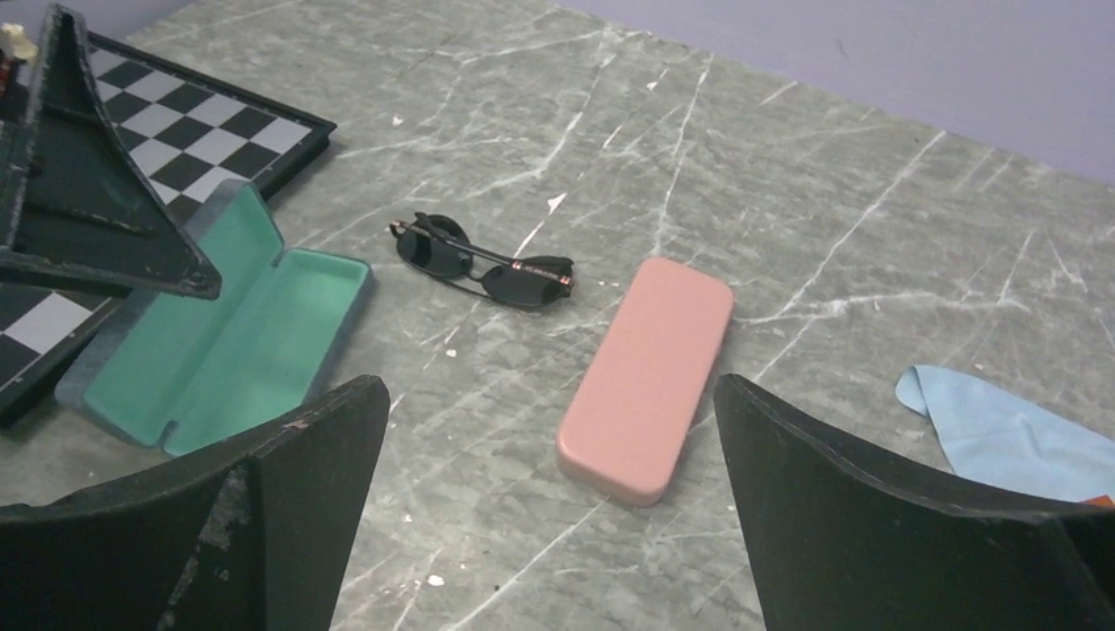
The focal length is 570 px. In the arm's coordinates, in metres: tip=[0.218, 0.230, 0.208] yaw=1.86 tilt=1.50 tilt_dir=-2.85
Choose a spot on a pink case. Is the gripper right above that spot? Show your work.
Pink case: pixel (633, 408)
Going straight down, the gripper lands at: (550, 563)
Offset right in the picture ≈ 0.047 m
Offset up in the picture ≈ 0.080 m
Picture right, in the arm's axes = (cos(yaw), sin(yaw)) = (cos(1.86), sin(1.86)) = (-0.285, 0.958)
Picture up, in the arm's axes = (-sin(yaw), cos(yaw)) = (-0.958, -0.285)
Move = offset right × picture right + offset up × picture up = 0.047 × (-0.285, 0.958) + 0.080 × (-0.958, -0.285) = (-0.090, 0.022) m
New position = tip + move = (0.218, 0.230) + (-0.090, 0.022) = (0.128, 0.252) m
Length of the move = √((-0.090)² + 0.022²) = 0.093 m
Lined up (within 0.02 m)? 0.093 ≥ 0.02, so no
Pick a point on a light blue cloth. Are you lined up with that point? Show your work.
Light blue cloth: pixel (1015, 447)
Going straight down, the gripper lands at: (550, 563)
Offset right in the picture ≈ 0.294 m
Offset up in the picture ≈ 0.071 m
Picture right, in the arm's axes = (cos(yaw), sin(yaw)) = (cos(1.86), sin(1.86)) = (-0.285, 0.958)
Picture up, in the arm's axes = (-sin(yaw), cos(yaw)) = (-0.958, -0.285)
Move = offset right × picture right + offset up × picture up = 0.294 × (-0.285, 0.958) + 0.071 × (-0.958, -0.285) = (-0.152, 0.261) m
New position = tip + move = (0.218, 0.230) + (-0.152, 0.261) = (0.066, 0.491) m
Length of the move = √((-0.152)² + 0.261²) = 0.302 m
Lined up (within 0.02 m)? 0.302 ≥ 0.02, so no
